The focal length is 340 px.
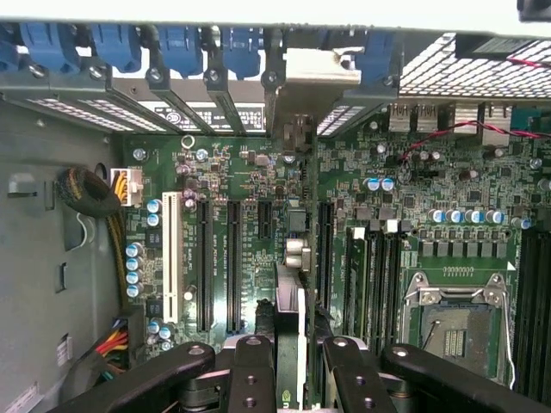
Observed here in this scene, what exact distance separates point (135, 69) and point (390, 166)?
17.2cm

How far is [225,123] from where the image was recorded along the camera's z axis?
190 millimetres

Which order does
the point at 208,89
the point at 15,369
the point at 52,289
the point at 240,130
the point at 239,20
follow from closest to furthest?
the point at 239,20 → the point at 208,89 → the point at 15,369 → the point at 52,289 → the point at 240,130

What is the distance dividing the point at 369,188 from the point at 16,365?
0.21m

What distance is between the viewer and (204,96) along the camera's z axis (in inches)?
5.26

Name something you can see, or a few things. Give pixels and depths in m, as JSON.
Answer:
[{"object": "gpu", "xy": [289, 319], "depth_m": 0.128}, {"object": "square processor socket", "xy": [457, 328], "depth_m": 0.237}, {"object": "green motherboard", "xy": [257, 172], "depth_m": 0.229}]

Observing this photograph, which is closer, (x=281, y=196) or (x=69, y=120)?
(x=69, y=120)

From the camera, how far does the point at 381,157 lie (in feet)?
0.75

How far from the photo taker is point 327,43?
0.11 meters

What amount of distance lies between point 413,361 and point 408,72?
0.12 m

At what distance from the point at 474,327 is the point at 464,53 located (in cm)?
20.7

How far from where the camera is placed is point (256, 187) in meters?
0.23

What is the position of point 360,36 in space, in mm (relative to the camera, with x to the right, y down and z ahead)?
(26, -53, 103)

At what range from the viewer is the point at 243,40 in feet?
0.34

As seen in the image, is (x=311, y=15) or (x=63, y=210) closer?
(x=311, y=15)

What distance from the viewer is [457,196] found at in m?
0.23

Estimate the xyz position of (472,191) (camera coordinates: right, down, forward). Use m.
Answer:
(0.136, -0.013, 0.232)

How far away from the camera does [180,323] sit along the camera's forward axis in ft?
0.77
